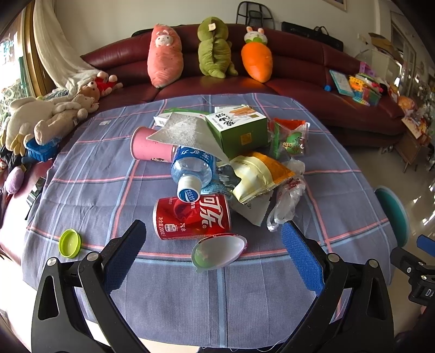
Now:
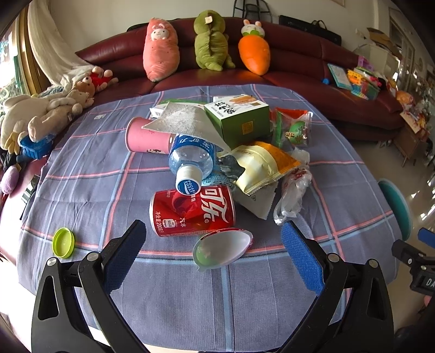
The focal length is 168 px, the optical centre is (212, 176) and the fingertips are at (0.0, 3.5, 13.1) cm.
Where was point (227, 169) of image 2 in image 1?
[225, 179]
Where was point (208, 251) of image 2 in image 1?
[206, 253]
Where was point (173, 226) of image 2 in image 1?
[174, 230]
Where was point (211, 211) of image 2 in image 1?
[208, 217]
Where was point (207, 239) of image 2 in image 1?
[205, 243]
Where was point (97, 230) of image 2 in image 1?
[103, 232]
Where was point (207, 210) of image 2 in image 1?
[204, 217]
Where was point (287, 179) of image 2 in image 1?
[281, 189]
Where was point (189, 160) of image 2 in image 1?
[189, 170]
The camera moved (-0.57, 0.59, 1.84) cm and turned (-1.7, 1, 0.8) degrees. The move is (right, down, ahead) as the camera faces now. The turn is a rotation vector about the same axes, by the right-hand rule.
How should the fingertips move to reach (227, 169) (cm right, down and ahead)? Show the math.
Same point in image 1: (225, 179)
Lens distortion: small
Corrected for the turn = (225, 179) rotated by (1.7, -1, -0.8) degrees = (222, 174)
Parallax in x = 222 - 227 = -5 px, too small to triangulate
Depth ≈ 24.4 cm
Right of the camera = (x - centre x) * depth / focal length = (227 - 212) * 24.4 / 168 = 2.2 cm
Down from the camera = (y - centre y) * depth / focal length = (169 - 176) * 24.4 / 168 = -1.0 cm
From the fingertips = (right, down, depth) - fingertips = (2.2, -1.0, 24.4) - (0.0, 3.5, 13.1) = (2.2, -4.5, 11.3) cm
Between the fingers? no
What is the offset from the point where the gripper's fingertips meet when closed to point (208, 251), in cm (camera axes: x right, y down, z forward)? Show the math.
Same point in image 1: (206, 253)
Lens distortion: small
Corrected for the turn = (206, 253) rotated by (1.7, -1, -0.8) degrees = (204, 247)
Parallax in x = 204 - 208 = -4 px, too small to triangulate
Depth ≈ 17.3 cm
Right of the camera ≈ -0.4 cm
Down from the camera ≈ 8.2 cm
From the fingertips = (right, down, depth) - fingertips = (-0.4, 8.2, 17.3) - (0.0, 3.5, 13.1) = (-0.4, 4.7, 4.2) cm
Between the fingers? no
